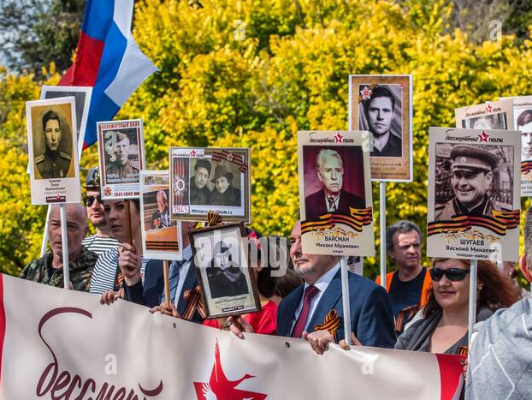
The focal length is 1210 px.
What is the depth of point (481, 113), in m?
6.500
